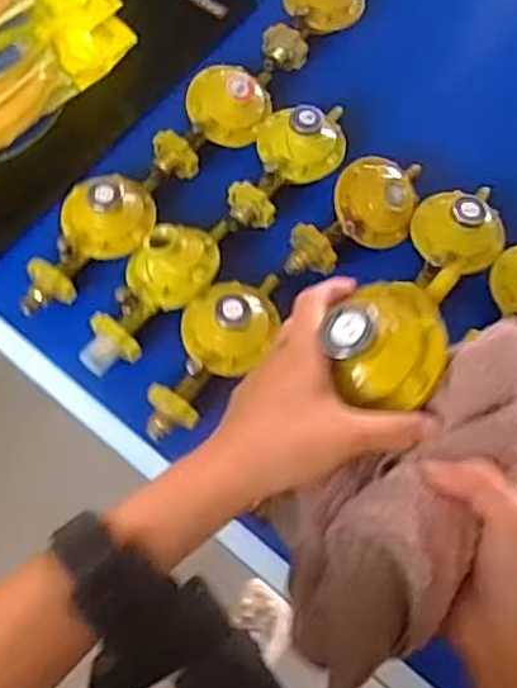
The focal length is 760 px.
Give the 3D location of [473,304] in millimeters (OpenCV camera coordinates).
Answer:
(193, -36, 677)

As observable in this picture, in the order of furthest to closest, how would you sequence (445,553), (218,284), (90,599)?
(218,284), (445,553), (90,599)

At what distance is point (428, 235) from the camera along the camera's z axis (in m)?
0.68

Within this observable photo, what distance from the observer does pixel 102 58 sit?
0.74 m

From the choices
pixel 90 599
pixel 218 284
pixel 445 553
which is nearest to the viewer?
pixel 90 599

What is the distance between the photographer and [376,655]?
395 millimetres

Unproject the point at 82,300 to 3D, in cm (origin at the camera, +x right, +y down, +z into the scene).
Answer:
(-15.5, -3.8, 66.6)

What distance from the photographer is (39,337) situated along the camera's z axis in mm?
652

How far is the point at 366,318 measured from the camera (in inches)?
15.59

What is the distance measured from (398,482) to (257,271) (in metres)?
0.35

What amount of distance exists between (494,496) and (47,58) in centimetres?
57.4

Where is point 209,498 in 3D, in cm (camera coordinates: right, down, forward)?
(-2.2, 7.0, 34.8)

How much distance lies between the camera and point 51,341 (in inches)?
25.69

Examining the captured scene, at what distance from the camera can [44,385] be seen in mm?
639

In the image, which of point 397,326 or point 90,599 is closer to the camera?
point 90,599

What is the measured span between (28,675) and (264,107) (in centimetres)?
54.8

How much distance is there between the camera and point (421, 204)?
0.69 meters

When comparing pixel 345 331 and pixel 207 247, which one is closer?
pixel 345 331

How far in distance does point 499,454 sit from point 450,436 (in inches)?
1.15

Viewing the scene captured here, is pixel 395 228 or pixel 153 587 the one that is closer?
pixel 153 587

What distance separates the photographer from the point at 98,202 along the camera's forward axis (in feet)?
2.13

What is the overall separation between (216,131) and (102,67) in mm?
146

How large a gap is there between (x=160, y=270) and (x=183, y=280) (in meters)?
0.02
